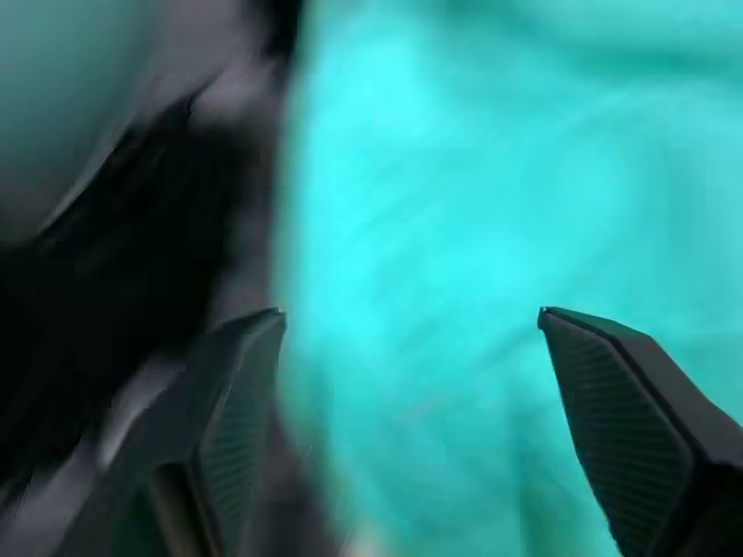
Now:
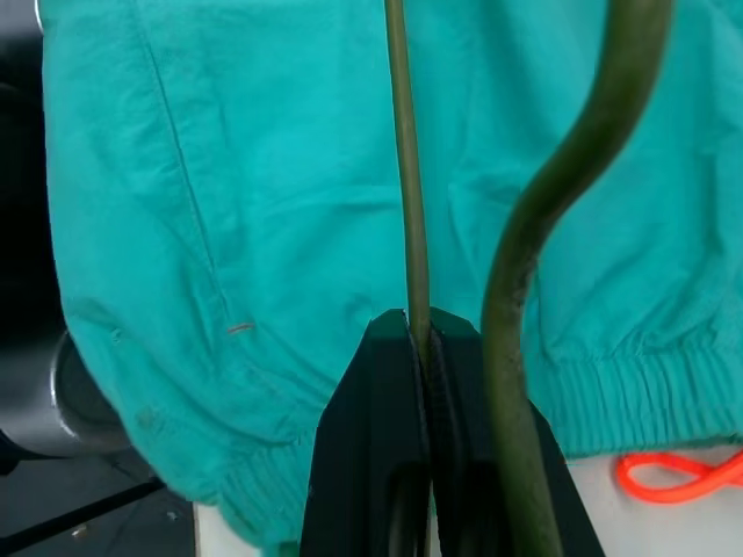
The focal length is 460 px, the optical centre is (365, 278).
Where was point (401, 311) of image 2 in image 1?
on the gripper
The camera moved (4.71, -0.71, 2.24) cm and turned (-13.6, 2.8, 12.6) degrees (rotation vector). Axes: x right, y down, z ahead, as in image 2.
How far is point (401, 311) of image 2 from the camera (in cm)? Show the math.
Same point in image 1: it moves with the camera, so can't triangulate
Depth by eye ≈ 8.6 cm
